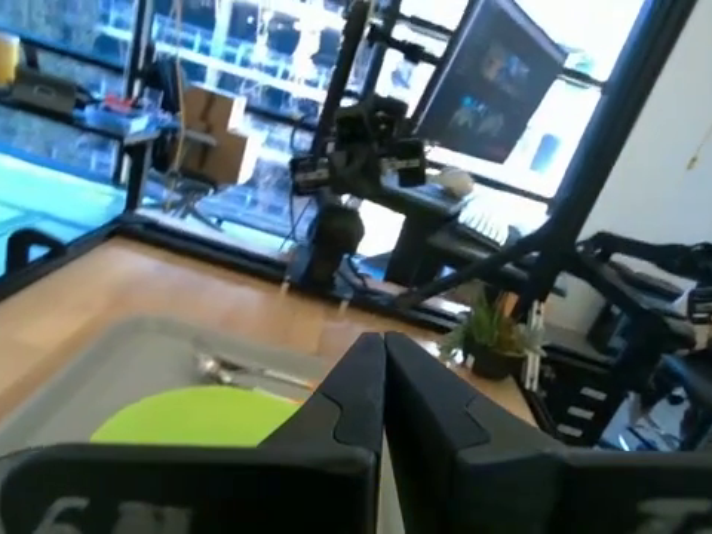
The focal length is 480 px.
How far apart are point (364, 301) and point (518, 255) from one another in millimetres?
278

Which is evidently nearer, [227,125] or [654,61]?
[654,61]

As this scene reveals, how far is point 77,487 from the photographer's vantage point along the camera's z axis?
35 millimetres

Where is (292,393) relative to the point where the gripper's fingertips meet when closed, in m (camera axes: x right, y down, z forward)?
(-0.082, 0.135, 0.473)

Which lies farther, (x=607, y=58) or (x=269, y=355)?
(x=607, y=58)

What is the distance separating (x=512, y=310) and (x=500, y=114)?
0.77 meters

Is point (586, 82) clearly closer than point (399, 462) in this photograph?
No

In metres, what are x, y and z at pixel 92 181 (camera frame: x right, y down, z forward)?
(-2.080, -0.673, 3.676)

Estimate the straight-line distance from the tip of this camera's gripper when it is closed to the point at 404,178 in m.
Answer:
0.60

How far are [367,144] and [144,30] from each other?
307.2cm

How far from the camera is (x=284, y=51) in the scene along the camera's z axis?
3194mm

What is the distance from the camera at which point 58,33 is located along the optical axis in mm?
3143

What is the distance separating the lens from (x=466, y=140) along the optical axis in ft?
4.49

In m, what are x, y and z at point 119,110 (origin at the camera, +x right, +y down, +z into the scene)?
(-1.023, -0.676, 2.019)

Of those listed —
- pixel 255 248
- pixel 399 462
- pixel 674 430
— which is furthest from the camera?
pixel 674 430

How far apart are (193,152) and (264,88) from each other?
72.7 cm

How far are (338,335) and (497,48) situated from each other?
85.6 centimetres

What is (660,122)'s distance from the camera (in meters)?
2.80

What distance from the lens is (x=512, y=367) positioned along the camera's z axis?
0.76 metres

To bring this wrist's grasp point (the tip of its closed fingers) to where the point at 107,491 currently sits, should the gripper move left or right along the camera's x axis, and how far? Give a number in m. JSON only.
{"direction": "left", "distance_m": 0.023}

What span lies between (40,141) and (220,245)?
342.2cm

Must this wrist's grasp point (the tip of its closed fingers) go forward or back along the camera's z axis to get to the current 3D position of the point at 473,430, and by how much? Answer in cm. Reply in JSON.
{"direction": "back", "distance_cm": 4.7}

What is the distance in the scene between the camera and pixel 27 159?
3.50 meters

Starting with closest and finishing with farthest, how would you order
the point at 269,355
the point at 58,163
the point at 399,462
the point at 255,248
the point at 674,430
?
the point at 399,462, the point at 269,355, the point at 255,248, the point at 674,430, the point at 58,163

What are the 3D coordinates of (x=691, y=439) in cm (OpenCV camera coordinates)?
(147.5, 76.2, 216.1)

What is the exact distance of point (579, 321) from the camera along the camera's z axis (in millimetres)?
3635

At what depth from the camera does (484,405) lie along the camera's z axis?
0.235ft
